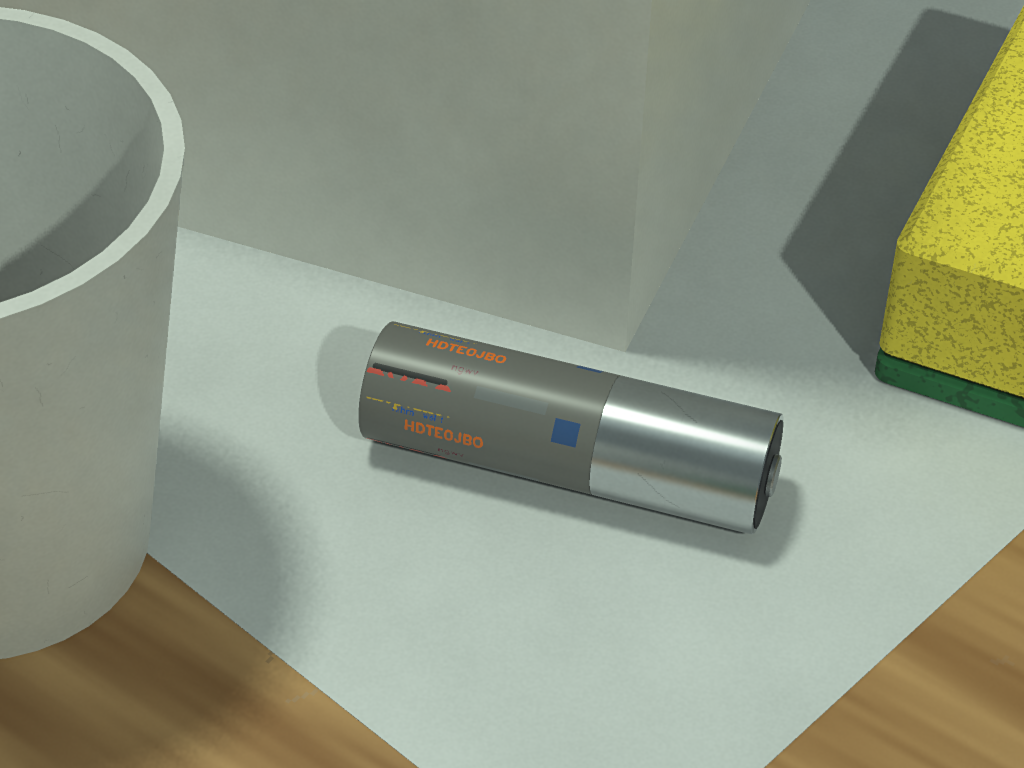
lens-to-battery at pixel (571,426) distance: 41.0 centimeters
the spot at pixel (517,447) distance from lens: 41.3 centimeters
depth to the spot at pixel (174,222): 35.9 centimeters
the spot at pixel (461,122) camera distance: 42.8 centimeters
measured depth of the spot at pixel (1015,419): 43.6 centimeters
